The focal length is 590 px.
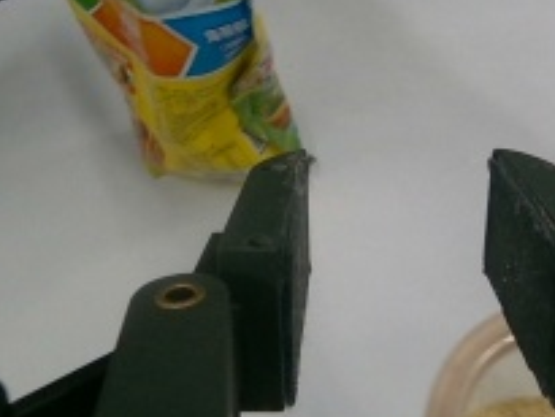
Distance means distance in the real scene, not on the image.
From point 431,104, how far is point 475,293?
0.403 ft

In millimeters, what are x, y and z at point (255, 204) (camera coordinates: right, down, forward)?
(-3, -1, 89)

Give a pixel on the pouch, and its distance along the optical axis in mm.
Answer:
[174, 23], 228 mm

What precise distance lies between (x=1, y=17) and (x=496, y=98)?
15.33 inches

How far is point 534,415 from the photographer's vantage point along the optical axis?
0.707ft

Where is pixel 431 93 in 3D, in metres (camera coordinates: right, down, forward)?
(0.093, -0.069, 0.340)

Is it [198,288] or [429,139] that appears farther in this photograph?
[429,139]

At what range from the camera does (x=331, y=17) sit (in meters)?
0.40

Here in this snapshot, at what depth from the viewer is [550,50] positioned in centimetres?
33.8

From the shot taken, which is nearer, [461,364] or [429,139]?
[461,364]

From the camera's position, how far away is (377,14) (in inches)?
15.45

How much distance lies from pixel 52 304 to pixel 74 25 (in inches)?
9.32

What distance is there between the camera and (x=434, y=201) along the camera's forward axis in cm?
29.7

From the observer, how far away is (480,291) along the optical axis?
264 mm

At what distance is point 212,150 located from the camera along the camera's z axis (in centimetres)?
29.1

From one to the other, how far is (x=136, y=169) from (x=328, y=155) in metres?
0.12

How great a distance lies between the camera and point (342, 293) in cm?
28.1

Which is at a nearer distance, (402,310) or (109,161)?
(402,310)
